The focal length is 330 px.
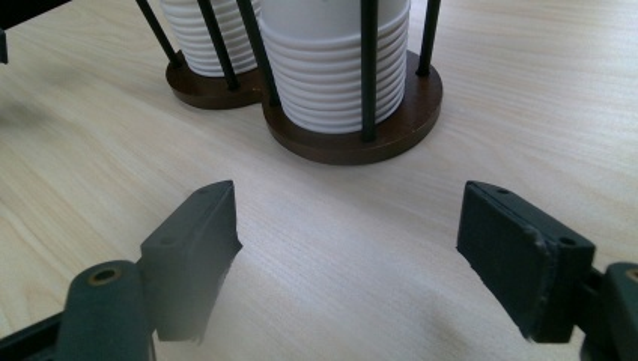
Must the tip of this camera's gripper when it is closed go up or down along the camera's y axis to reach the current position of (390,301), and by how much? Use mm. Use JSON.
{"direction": "down", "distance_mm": 41}

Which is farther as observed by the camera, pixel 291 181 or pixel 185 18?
pixel 185 18

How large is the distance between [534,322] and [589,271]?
0.01 m

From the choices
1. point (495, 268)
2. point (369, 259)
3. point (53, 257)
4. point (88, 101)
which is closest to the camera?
point (495, 268)

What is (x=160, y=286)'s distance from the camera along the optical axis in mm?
66

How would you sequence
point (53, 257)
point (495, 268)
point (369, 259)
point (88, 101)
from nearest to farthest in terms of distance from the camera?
point (495, 268), point (369, 259), point (53, 257), point (88, 101)

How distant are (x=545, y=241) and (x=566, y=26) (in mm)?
238

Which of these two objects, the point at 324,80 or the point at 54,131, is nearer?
the point at 324,80

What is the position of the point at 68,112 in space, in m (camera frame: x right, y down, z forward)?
(-0.193, -0.052, 0.250)

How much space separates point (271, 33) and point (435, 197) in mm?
107

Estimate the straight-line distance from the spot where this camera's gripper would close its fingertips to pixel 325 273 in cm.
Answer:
4.2

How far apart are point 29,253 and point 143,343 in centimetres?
17.3

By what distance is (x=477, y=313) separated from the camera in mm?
120

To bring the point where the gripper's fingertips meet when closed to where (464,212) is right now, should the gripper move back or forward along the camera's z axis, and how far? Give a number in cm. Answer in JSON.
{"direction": "back", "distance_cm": 1.9}

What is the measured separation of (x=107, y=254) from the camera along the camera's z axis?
0.525 ft

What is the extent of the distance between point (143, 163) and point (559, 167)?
0.23 metres

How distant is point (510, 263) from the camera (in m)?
0.07

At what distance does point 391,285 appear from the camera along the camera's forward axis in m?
0.13

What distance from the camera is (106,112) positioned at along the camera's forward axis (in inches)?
9.52

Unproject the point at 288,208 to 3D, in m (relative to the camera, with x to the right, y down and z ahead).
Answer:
(-0.015, 0.014, 0.162)

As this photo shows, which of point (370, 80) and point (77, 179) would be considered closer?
point (370, 80)

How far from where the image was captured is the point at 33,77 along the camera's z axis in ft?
0.97

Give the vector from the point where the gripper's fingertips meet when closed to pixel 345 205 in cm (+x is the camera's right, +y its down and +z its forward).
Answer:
(0.4, 0.6, 4.6)

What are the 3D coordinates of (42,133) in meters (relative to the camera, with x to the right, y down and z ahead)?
(-0.201, -0.034, 0.237)

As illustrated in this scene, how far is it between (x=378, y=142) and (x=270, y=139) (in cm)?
6.7

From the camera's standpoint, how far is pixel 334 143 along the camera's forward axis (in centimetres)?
16.9

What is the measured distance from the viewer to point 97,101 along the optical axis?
0.25 metres
